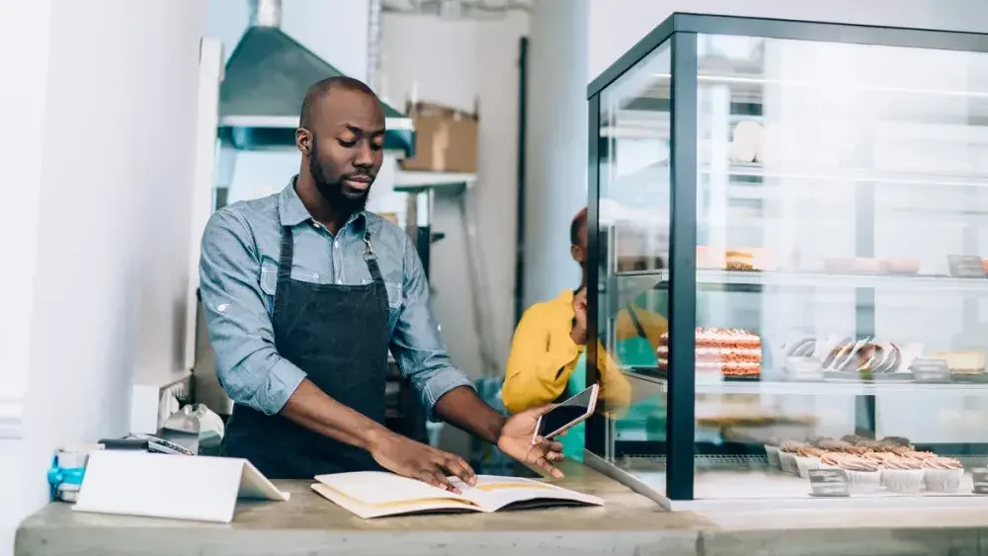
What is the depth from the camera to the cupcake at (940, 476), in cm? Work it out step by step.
Edges: (924, 472), (963, 472)
True size parallel to the image plane ≈ 8.3 cm
Size in pixels = 963 − 924 = 39 px
Focal length ≈ 940 px
Depth = focal length × true size / size in pixels = 940 × 8.3 / 39 = 200.1 cm
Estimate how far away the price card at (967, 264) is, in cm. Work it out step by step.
Edges: (948, 267), (987, 268)
True size parallel to the image plane ≈ 9.8 cm
Size in pixels = √((987 − 948)² + (268 − 267)²) = 39 px
Depth = focal length × true size / size in pixels = 940 × 9.8 / 39 = 236.2 cm
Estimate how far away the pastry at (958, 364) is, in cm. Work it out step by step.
Edges: (931, 356), (985, 356)
True size parallel to the image plane ≈ 13.6 cm
Size in pixels = 985 − 931 = 54 px
Depth = focal length × true size / size in pixels = 940 × 13.6 / 54 = 236.7 cm
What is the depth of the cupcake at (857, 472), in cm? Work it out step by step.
Edges: (840, 466), (877, 466)
True size parallel to the image plane ≈ 7.7 cm
Size in pixels = 877 − 840 = 37 px
Depth = focal length × true size / size in pixels = 940 × 7.7 / 37 = 195.6 cm
